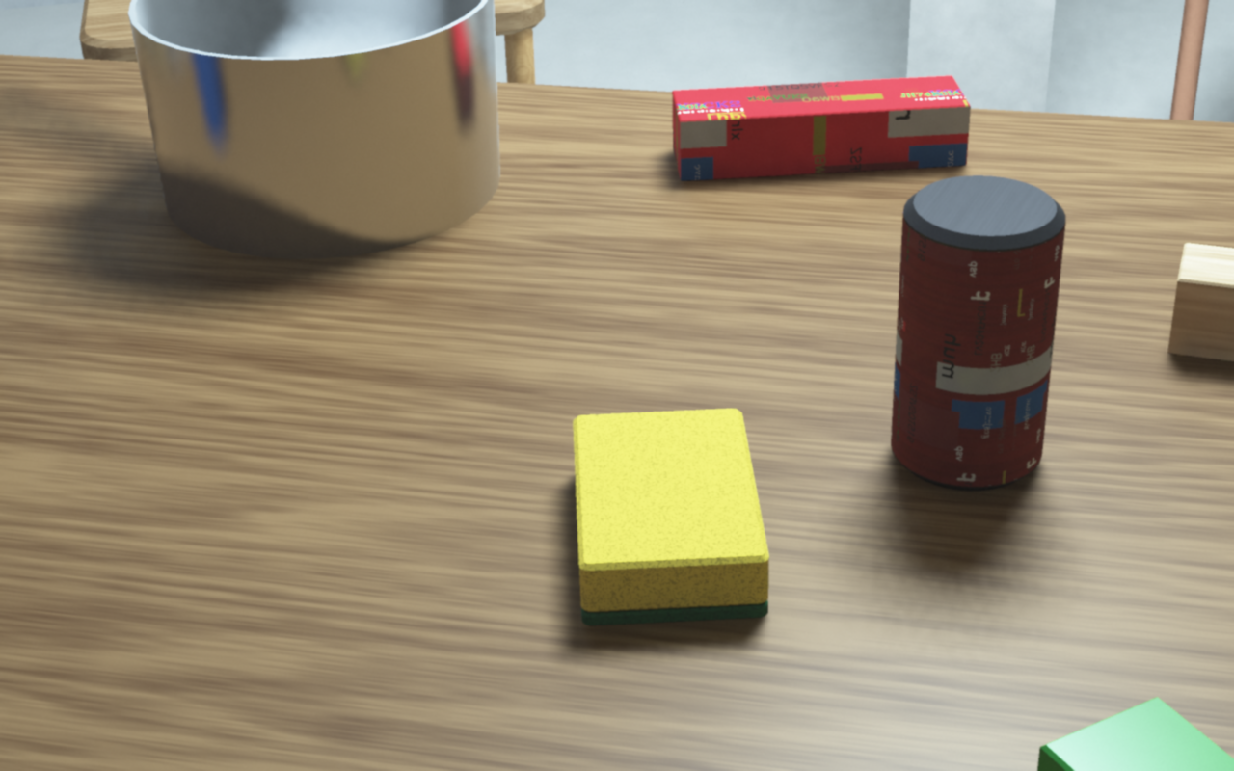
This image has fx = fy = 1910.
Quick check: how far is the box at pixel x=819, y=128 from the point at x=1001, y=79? 137.1 cm
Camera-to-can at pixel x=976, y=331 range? 77.8 cm
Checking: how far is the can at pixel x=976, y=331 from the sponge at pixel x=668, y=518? 14.8 cm
